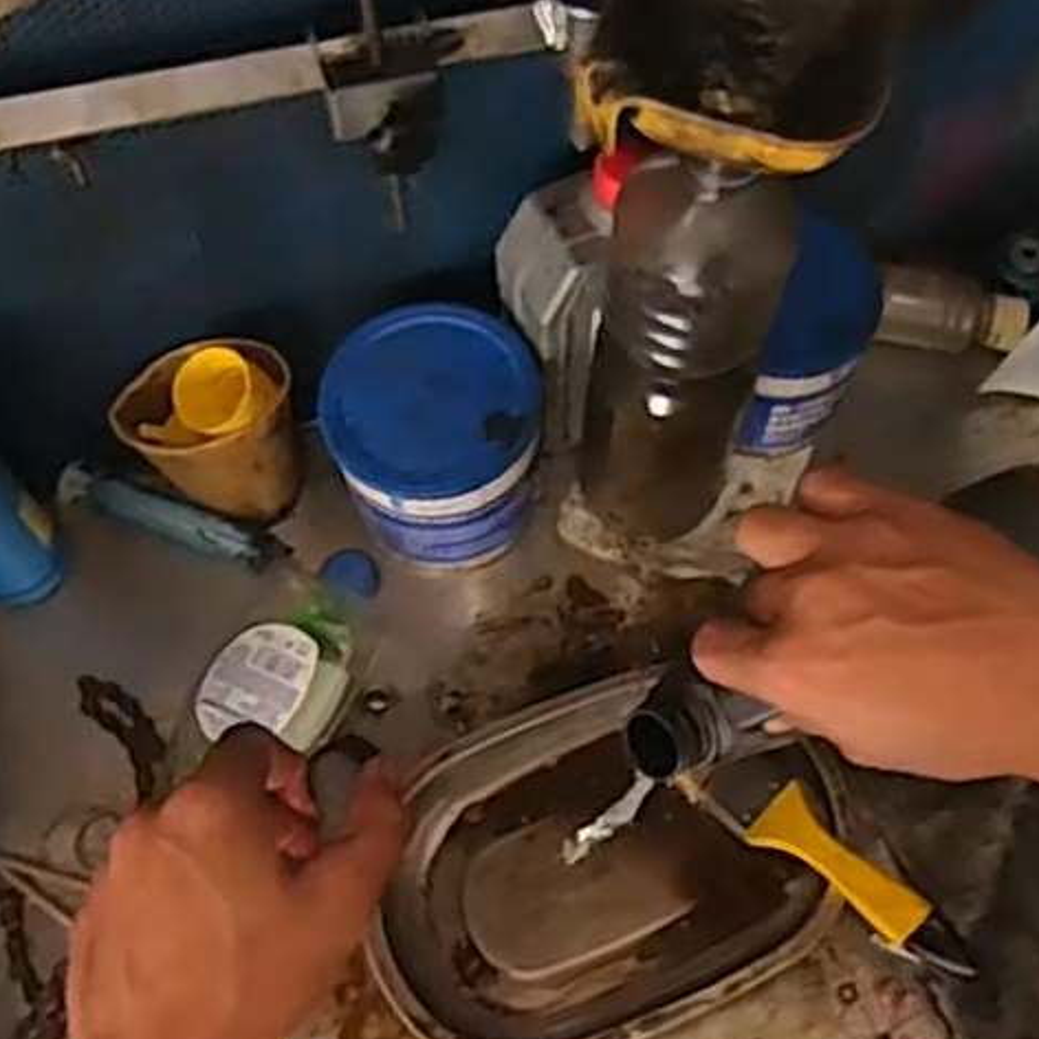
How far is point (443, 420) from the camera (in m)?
0.595
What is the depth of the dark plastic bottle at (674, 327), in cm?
57.5
